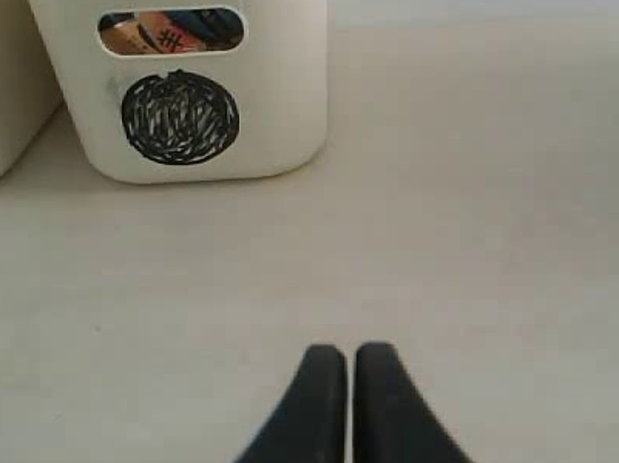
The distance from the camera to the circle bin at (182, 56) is 42.8 cm.
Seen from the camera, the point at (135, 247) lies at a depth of 44.4 cm.
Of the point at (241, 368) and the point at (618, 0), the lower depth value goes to the point at (241, 368).
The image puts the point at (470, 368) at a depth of 35.1 cm.
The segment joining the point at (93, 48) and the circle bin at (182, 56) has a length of 4.8 cm.
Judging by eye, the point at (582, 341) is 35.8 cm from the camera.
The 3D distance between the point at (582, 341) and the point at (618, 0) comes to 42.5 cm.
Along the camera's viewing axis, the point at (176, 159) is 47.5 cm out.
